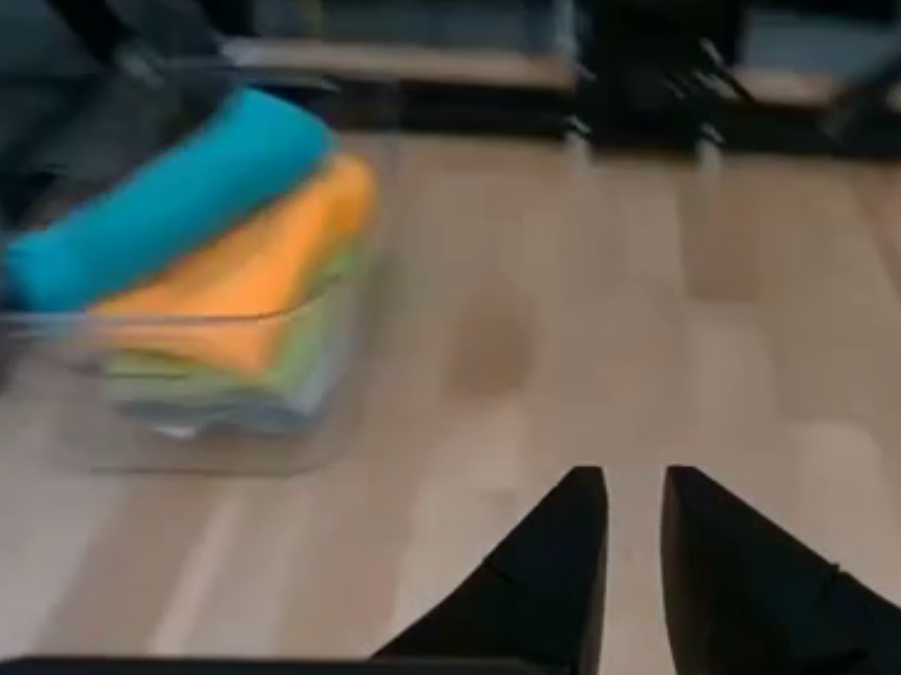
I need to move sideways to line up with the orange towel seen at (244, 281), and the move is 6.4 in left.
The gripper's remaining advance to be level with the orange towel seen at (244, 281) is 10.7 in.
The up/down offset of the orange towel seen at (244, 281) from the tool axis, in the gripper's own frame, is 1.4 in down.
